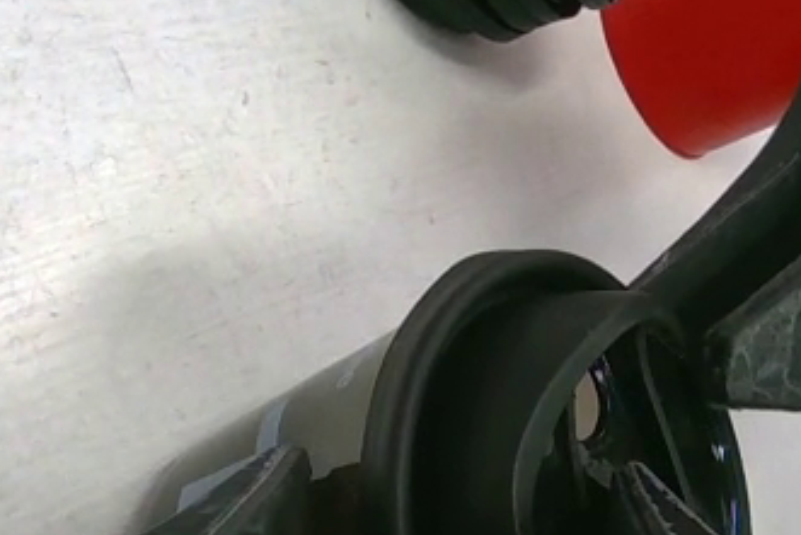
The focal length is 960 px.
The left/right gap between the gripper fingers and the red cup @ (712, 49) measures 10.2 centimeters right.
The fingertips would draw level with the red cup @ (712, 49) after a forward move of 29.7 centimeters.
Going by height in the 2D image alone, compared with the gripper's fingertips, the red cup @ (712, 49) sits higher.
